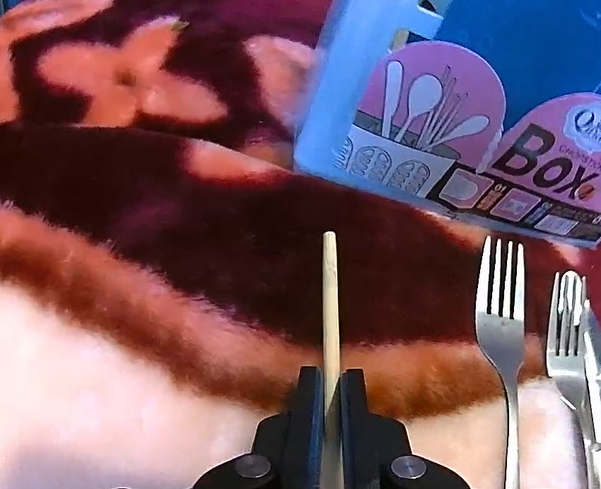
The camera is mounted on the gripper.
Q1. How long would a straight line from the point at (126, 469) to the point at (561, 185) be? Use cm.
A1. about 19.3 cm

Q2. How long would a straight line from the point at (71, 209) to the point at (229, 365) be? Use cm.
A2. about 7.7 cm

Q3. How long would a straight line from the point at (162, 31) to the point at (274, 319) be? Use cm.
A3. about 17.3 cm

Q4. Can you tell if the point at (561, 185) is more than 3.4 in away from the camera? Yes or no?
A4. yes

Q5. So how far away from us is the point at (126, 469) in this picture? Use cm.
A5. about 9.9 cm

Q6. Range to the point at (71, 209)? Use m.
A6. about 0.137 m

